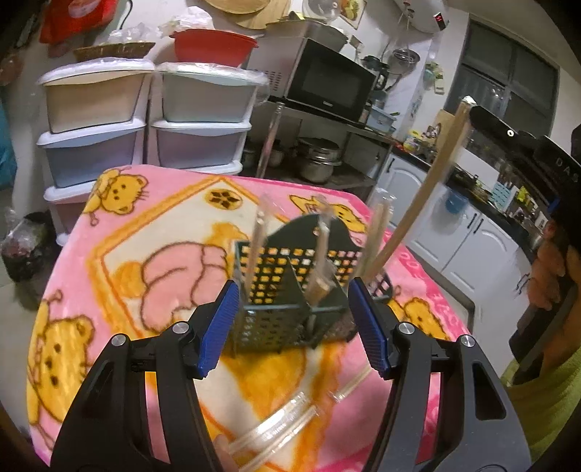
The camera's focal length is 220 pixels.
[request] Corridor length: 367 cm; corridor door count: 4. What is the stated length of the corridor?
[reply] 367 cm
[request] Camera-to-surface at (329, 137) range, in m?
[reply] I'd estimate 1.548 metres.
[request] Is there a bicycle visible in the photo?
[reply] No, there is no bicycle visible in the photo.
[request] What depth does the camera see the caddy at (286, 309) at, in m?
[reply] 0.190 metres or so.
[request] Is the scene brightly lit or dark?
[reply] The scene is brightly lit.
[request] Estimate the camera's range to the pink blanket at (120, 254). I need it in m.
[reply] The camera is 0.280 metres from the pink blanket at (120, 254).
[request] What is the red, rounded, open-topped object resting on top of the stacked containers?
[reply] It is a red plastic basin.
